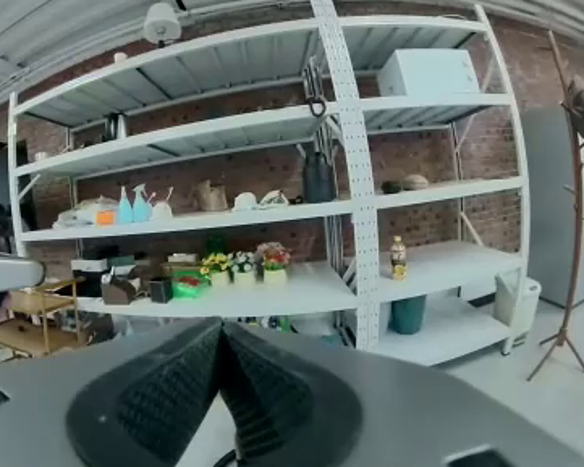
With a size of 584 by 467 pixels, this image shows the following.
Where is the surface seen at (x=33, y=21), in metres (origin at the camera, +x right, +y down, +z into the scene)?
(-2.037, -1.768, 0.813)

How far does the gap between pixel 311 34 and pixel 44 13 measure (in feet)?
7.20

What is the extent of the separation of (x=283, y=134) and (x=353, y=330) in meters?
1.29

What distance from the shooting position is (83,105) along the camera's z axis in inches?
42.45

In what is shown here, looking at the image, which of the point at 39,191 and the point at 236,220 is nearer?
the point at 236,220

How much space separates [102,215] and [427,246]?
2132 mm

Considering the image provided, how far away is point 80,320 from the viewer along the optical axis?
47.01 inches

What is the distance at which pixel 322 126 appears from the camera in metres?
1.53

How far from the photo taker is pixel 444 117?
1.42m

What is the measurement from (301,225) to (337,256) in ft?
1.03

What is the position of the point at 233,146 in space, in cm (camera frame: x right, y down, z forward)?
(-35.5, -55.4, 145.2)

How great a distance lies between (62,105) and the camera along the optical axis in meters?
0.97

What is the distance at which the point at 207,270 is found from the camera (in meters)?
1.27

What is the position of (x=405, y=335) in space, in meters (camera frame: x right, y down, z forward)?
(0.696, 0.611, 1.456)

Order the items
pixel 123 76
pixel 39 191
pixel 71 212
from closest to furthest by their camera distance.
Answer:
pixel 123 76
pixel 71 212
pixel 39 191

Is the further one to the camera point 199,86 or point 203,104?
point 203,104

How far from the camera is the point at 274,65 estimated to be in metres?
1.26

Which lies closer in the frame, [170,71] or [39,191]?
[170,71]

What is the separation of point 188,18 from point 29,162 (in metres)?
2.02

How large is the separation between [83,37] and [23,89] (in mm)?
855

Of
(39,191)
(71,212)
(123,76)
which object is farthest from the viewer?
(39,191)

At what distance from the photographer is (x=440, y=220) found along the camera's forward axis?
1810 mm

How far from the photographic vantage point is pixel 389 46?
118.7cm
